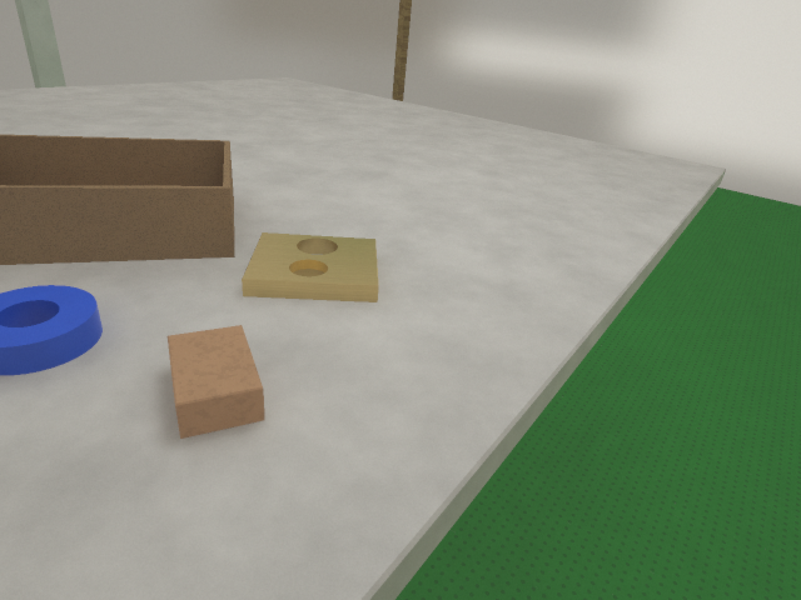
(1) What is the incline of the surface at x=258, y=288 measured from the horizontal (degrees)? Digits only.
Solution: 90
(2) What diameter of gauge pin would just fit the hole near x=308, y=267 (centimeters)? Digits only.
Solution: 3.0
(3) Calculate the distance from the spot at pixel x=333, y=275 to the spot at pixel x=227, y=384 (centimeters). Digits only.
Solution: 15.2
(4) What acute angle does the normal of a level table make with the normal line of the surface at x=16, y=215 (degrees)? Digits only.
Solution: 90
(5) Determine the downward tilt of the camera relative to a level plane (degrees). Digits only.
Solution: 29
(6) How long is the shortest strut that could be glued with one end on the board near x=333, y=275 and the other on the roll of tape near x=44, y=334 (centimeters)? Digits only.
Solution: 9.3
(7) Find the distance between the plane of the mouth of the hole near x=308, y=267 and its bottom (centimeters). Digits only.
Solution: 0.8
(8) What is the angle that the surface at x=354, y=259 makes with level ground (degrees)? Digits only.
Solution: 0
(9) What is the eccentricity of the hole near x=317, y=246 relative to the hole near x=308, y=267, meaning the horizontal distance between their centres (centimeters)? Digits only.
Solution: 4.3
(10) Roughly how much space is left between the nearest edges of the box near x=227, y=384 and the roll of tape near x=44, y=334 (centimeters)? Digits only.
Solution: 5.5
